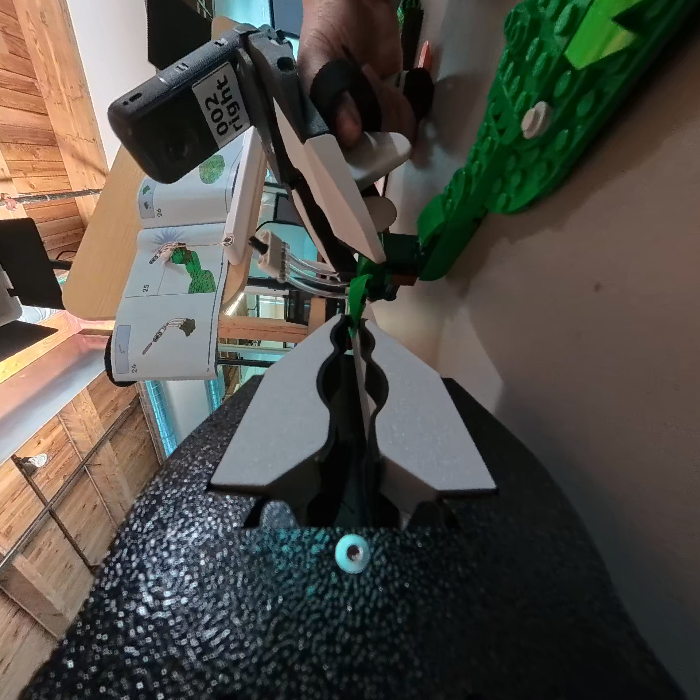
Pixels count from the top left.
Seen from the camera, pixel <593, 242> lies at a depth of 0.07 m.
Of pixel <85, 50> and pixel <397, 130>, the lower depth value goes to pixel <397, 130>.
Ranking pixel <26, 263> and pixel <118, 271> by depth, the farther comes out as pixel <26, 263>.
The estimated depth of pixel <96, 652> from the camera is 0.04 m.
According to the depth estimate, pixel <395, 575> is 0.05 m from the camera.
